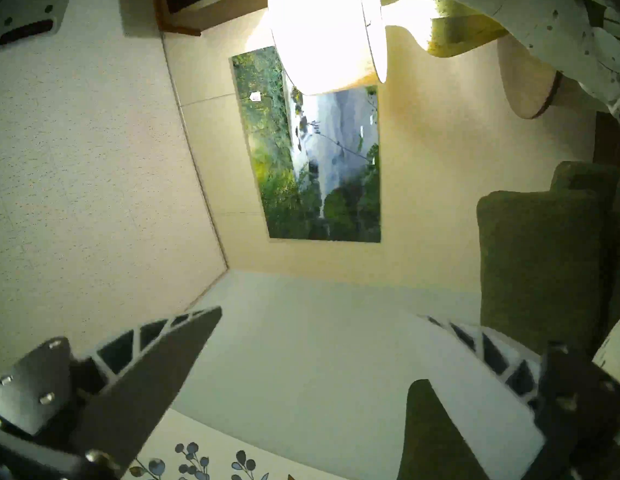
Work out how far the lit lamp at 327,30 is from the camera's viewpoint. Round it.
Roughly 0.66 m.
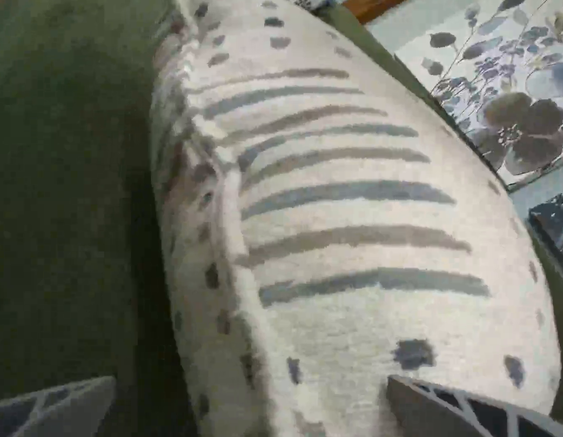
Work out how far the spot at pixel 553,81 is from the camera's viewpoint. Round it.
Roughly 1.25 m.
